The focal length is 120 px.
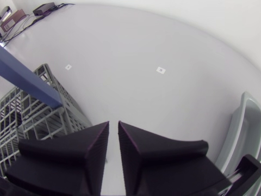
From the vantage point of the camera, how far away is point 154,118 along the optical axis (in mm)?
221

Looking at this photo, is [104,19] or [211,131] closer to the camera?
[211,131]

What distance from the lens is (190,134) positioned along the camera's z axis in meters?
0.20

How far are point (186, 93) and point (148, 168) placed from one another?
0.757 ft

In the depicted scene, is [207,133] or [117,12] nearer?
[207,133]

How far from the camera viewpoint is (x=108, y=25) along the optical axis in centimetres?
37.2

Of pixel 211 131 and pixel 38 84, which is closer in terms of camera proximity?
pixel 38 84

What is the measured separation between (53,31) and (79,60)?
0.950 ft

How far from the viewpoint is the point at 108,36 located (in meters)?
0.34

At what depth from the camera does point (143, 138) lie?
0.06 meters

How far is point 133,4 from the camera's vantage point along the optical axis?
426mm

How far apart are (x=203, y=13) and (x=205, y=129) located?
376mm

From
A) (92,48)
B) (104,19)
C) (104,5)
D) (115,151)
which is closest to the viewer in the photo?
(115,151)

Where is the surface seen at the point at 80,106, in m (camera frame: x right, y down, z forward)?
(-0.101, 0.018, 0.238)

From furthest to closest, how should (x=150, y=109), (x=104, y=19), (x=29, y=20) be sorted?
(x=29, y=20)
(x=104, y=19)
(x=150, y=109)

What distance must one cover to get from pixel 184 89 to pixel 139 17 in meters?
0.33

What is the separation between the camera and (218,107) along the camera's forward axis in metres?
0.22

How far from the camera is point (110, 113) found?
229 mm

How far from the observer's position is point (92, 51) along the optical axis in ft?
1.02

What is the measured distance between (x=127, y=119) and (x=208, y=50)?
310 mm

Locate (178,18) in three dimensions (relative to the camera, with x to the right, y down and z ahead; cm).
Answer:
(19.4, -29.7, 37.5)

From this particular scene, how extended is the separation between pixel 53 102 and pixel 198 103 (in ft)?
0.82

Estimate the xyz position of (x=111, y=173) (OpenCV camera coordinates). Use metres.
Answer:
(-0.028, 0.127, 0.179)
